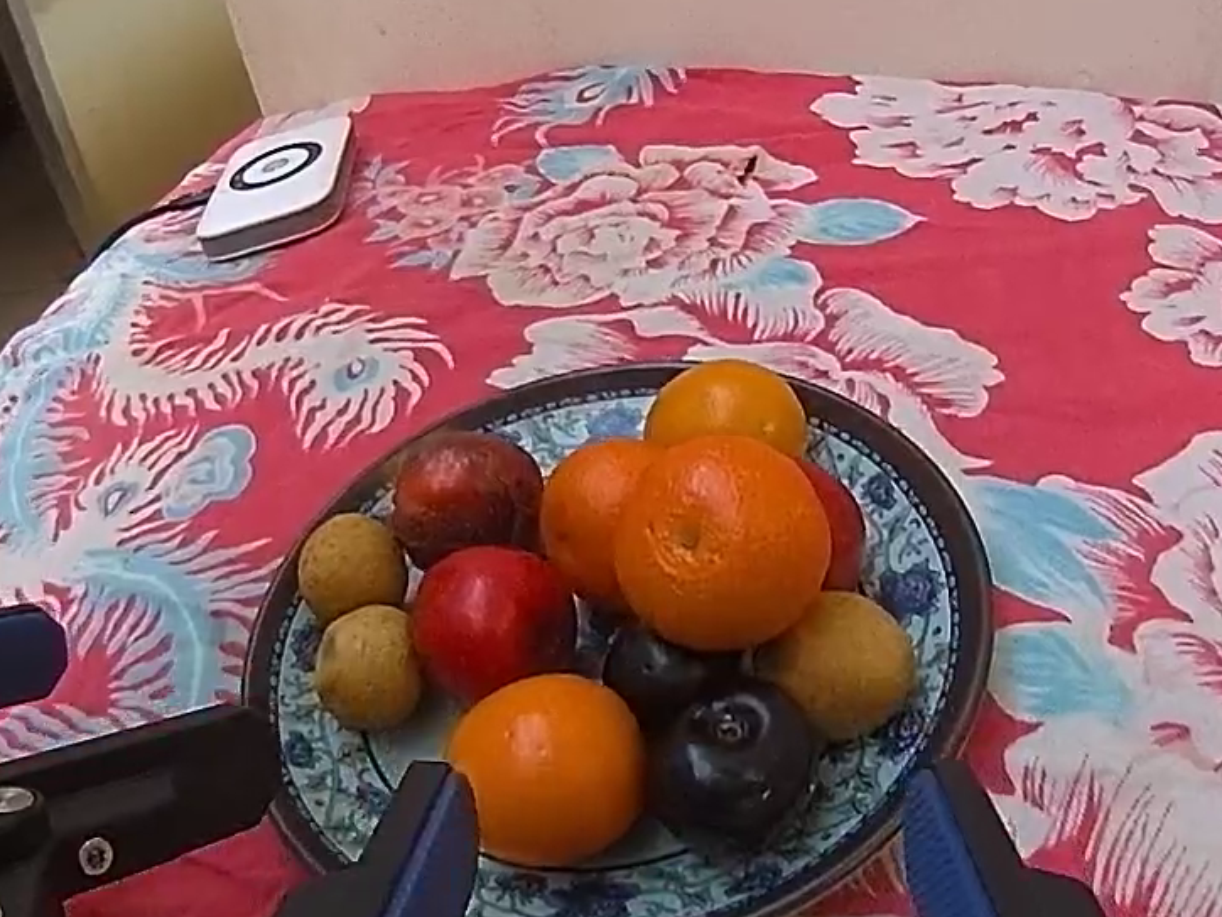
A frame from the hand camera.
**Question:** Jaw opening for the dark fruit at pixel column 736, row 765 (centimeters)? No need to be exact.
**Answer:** 3 cm, roughly.

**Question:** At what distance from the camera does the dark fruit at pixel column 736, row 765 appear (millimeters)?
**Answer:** That's 155 mm.

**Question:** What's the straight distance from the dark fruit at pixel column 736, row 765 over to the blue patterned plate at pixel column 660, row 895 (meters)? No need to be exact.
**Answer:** approx 0.03 m

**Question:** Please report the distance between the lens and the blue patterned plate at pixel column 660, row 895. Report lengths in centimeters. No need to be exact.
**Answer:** Approximately 16 cm.

